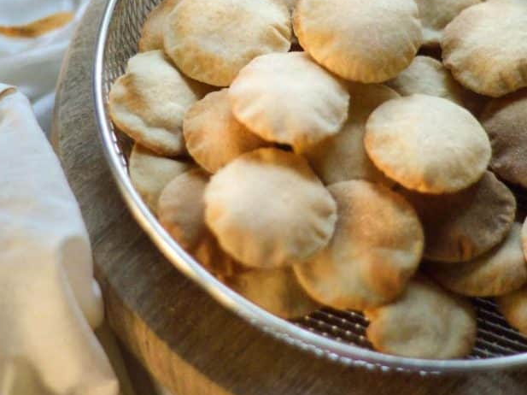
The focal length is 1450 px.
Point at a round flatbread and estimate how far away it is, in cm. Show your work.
Location: (365, 249)
Edges: (332, 307), (396, 193)
Apparent size = sqrt((396 - 332)**2 + (307 - 193)**2) = 131 px
Real size ~ 4.5 cm
Distance from the camera = focal length * real size / apparent size = 1450 * 4.5 / 131 = 49.8 cm
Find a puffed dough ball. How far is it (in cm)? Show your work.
Location: (269, 209)
Edges: (206, 192), (334, 227)
Apparent size = sqrt((334 - 206)**2 + (227 - 192)**2) = 133 px
Real size ~ 4.5 cm
Distance from the camera = focal length * real size / apparent size = 1450 * 4.5 / 133 = 49.1 cm
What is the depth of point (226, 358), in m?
0.51
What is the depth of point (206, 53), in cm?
54.7
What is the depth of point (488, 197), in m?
0.52
